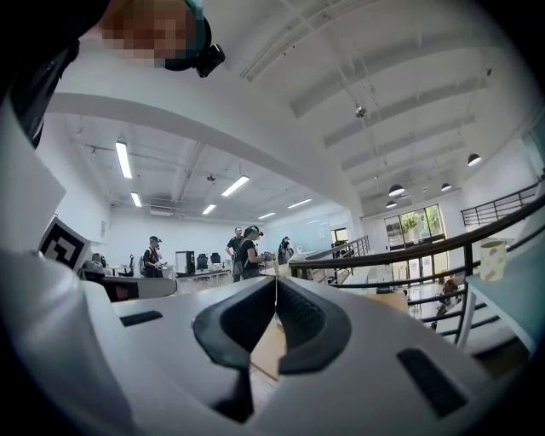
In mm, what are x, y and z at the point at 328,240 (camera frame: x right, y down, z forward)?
(2104, 1112, 5005)

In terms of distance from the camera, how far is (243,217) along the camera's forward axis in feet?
20.584

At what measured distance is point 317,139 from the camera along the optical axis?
2.824 m

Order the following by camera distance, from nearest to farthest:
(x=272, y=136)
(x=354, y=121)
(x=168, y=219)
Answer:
(x=272, y=136)
(x=354, y=121)
(x=168, y=219)

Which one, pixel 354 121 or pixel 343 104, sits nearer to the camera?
pixel 343 104

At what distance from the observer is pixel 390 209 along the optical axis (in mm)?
4682

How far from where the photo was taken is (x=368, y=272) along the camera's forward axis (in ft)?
10.559

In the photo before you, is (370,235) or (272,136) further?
(370,235)

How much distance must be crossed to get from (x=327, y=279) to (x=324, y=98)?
3.238m

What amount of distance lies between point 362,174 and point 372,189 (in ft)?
4.299

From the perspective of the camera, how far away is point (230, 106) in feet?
3.424

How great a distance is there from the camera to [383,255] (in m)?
0.750

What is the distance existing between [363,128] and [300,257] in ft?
10.447

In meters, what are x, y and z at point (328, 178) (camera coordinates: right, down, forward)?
(1.129, -0.783, 2.665)

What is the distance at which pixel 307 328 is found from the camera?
0.063 m

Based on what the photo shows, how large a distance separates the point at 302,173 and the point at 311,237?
4.009m

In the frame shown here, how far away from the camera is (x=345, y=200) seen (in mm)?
3511
